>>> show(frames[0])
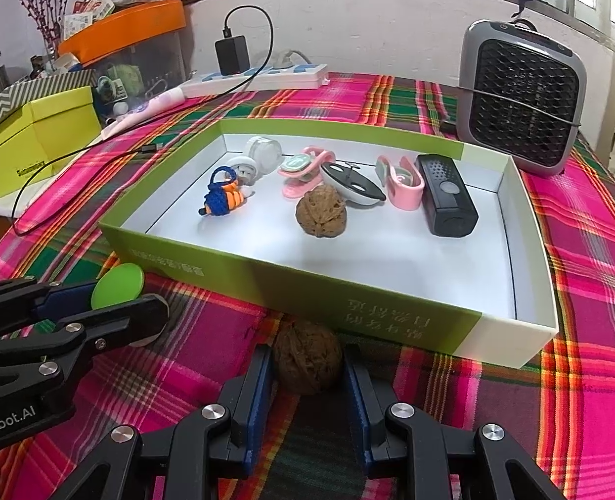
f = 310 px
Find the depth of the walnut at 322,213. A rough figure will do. 16 centimetres
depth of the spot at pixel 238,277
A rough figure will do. 13 centimetres
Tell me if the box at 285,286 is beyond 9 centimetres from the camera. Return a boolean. true
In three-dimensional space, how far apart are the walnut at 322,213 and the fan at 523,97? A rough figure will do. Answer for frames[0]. 20 centimetres
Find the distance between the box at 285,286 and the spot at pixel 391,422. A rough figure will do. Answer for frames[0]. 7 centimetres
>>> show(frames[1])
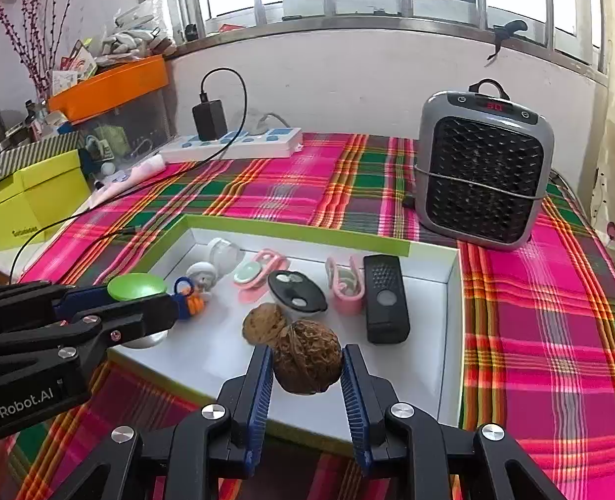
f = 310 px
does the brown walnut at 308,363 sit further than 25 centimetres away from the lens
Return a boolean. false
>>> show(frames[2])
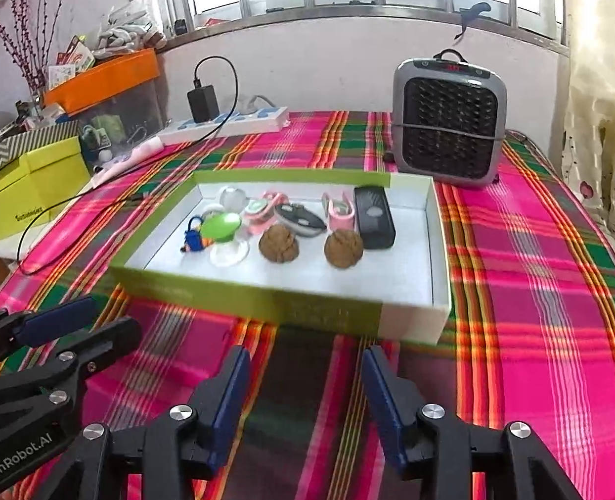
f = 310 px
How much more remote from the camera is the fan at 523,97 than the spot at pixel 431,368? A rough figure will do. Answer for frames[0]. 6 centimetres
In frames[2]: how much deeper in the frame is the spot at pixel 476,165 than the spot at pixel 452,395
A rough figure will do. 12 centimetres
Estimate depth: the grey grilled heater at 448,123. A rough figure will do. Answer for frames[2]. 26 centimetres
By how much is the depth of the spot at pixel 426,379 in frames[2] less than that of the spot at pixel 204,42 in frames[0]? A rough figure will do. 39 centimetres
